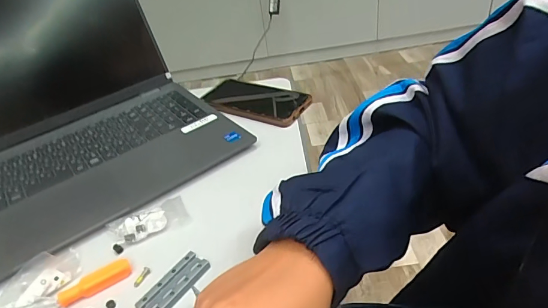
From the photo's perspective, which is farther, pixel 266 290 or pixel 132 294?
pixel 132 294

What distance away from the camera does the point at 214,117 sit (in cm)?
52.0

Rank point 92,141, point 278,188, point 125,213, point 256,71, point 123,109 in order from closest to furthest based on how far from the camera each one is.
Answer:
point 278,188
point 125,213
point 92,141
point 123,109
point 256,71

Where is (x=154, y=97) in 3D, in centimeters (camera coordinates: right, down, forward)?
(-18.1, -8.5, 58.7)

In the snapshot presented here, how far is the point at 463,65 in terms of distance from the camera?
1.032ft

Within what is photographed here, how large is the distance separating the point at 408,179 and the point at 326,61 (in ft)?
5.881

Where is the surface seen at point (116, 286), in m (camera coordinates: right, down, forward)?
(-0.138, 0.116, 0.337)

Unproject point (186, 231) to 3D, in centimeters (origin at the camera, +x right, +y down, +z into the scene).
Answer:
(-8.6, 7.6, 38.2)

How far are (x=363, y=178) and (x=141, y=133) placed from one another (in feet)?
1.094

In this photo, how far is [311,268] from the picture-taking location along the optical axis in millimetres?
244

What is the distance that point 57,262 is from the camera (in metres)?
0.363

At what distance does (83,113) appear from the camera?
0.554 meters

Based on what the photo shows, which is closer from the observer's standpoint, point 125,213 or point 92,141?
point 125,213

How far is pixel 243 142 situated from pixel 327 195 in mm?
216

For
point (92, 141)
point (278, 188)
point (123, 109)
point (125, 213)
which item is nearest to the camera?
point (278, 188)

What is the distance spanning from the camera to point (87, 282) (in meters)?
0.333

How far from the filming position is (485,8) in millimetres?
2070

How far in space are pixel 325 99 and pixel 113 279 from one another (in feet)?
4.771

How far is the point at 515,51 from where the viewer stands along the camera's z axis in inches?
9.87

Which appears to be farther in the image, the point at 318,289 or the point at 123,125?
the point at 123,125

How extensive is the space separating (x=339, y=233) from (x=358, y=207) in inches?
1.07

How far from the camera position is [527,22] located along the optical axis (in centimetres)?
24.9

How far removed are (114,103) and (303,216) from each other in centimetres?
42.0
